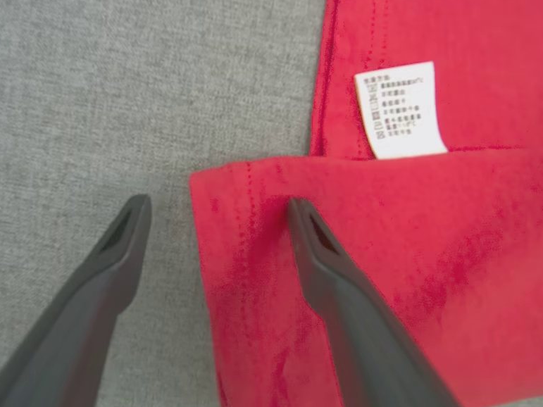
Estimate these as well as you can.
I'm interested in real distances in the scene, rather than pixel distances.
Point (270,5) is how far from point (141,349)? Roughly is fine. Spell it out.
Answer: One hundred twenty-seven millimetres.
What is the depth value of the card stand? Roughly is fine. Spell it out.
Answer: Not visible.
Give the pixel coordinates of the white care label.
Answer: (400,108)
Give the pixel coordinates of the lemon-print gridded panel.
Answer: Lemon-print gridded panel not found.
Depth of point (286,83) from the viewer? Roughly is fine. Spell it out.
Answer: One hundred sixteen millimetres.
